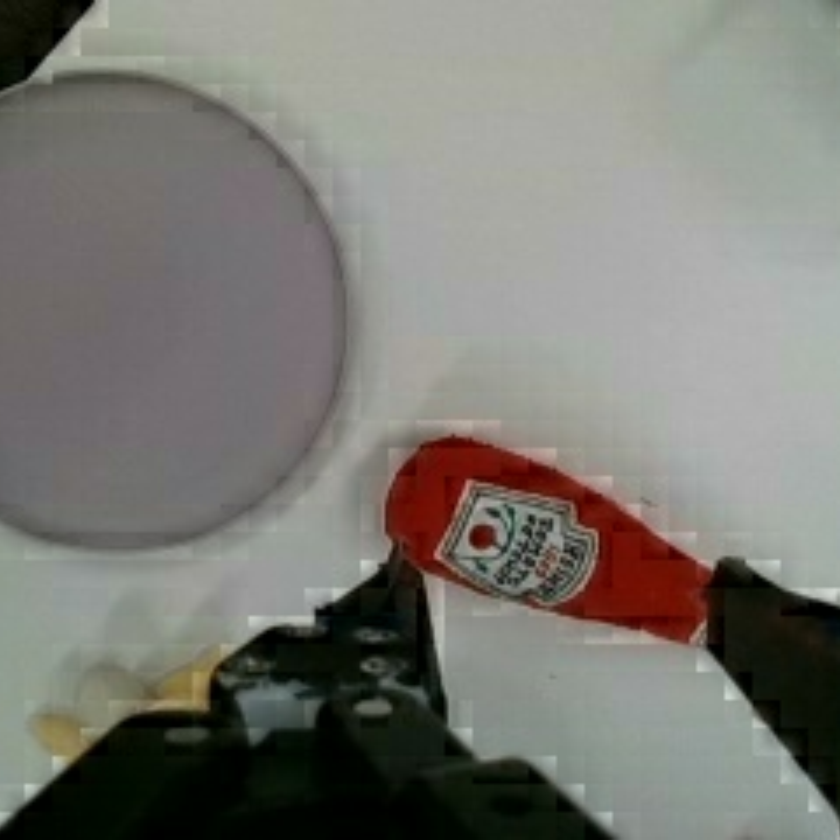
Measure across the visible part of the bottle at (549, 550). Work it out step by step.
True size ≈ 6.6 cm
Edge pixels: (532, 602), (573, 480)
Size in pixels = √((573 − 532)² + (602 − 480)²) = 129 px
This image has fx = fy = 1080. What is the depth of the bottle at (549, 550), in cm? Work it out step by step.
Distance = focal length × true size / size in pixels = 1080 × 6.6 / 129 = 55.3 cm
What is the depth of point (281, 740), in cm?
10.9
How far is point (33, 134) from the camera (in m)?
0.537
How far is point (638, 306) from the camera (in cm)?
58.7
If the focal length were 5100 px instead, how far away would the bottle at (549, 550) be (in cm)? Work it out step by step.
Distance = focal length × true size / size in pixels = 5100 × 6.6 / 129 = 260.9 cm
